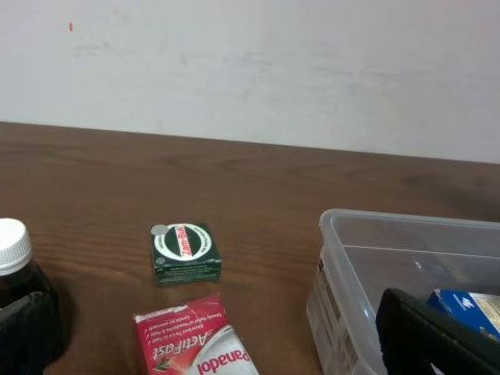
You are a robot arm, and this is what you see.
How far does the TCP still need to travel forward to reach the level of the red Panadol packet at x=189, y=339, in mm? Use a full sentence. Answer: The along-axis distance from the fingertips to the red Panadol packet at x=189, y=339 works out to 93 mm.
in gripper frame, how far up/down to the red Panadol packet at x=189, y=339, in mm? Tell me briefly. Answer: Go 124 mm down.
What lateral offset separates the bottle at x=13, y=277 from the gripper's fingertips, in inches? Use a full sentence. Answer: The off-center distance of the bottle at x=13, y=277 from the gripper centerline is 4.5 in left.
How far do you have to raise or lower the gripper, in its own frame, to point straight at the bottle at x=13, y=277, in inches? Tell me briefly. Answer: Shift 2.4 in down.
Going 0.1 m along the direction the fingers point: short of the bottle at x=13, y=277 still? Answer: no
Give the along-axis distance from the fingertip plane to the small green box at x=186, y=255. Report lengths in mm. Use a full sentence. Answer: Moving straight along its axis, the tool tip reaches the level of the small green box at x=186, y=255 after 188 mm.
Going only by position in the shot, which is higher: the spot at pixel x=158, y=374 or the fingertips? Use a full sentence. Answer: In the shot, the fingertips appear higher than the spot at pixel x=158, y=374.
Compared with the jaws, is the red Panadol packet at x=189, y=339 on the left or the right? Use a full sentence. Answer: To bring the tool in line with the red Panadol packet at x=189, y=339, nudge it left.
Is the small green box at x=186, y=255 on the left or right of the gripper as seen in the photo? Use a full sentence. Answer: Horizontally, the small green box at x=186, y=255 is offset from the gripper to the left.
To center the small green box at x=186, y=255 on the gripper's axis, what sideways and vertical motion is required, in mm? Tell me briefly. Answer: Go 20 mm left and 126 mm down.
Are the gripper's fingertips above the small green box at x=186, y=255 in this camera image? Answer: No.
